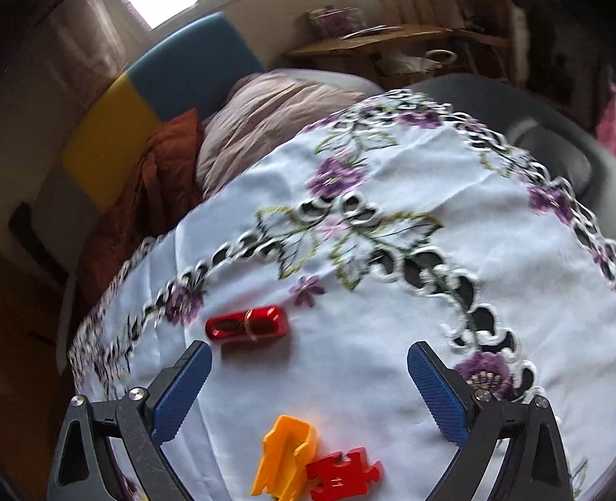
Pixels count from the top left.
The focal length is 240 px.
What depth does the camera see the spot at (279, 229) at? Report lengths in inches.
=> Measured from the camera, the spot at (279, 229) is 9.0 inches away.
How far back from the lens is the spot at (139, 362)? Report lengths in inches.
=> The distance from the camera to the spot at (139, 362) is 8.3 inches.
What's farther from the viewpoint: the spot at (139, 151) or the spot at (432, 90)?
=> Of the spot at (139, 151) and the spot at (432, 90), the more distant from the viewpoint is the spot at (139, 151).
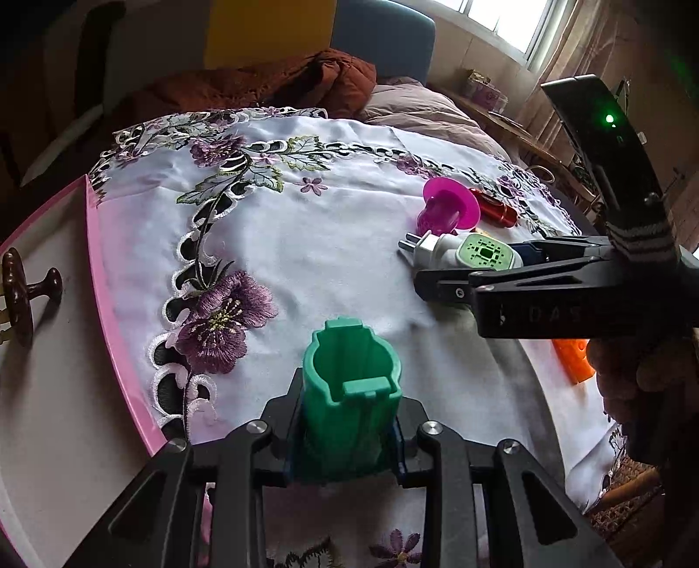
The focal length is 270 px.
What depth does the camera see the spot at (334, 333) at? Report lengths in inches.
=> Measured from the camera, the spot at (334, 333) is 3.5 inches away.
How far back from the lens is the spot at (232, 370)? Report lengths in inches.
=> The distance from the camera to the spot at (232, 370) is 4.6 inches.
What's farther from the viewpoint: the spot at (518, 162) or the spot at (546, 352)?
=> Of the spot at (518, 162) and the spot at (546, 352), the more distant from the viewpoint is the spot at (518, 162).
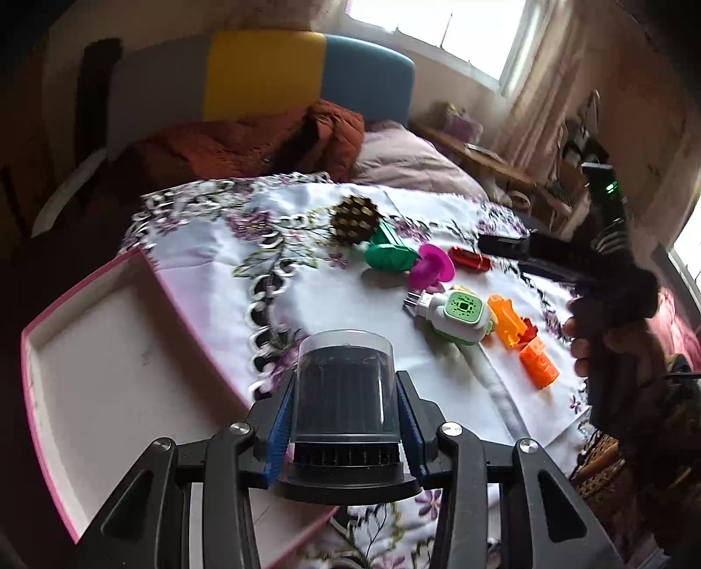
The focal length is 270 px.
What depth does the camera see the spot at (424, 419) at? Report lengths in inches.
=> Measured from the camera, the spot at (424, 419) is 3.1 inches away.
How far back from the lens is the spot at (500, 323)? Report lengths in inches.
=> The distance from the camera to the spot at (500, 323) is 11.3 inches.
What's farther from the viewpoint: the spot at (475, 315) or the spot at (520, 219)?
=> Of the spot at (475, 315) and the spot at (520, 219), the more distant from the viewpoint is the spot at (520, 219).
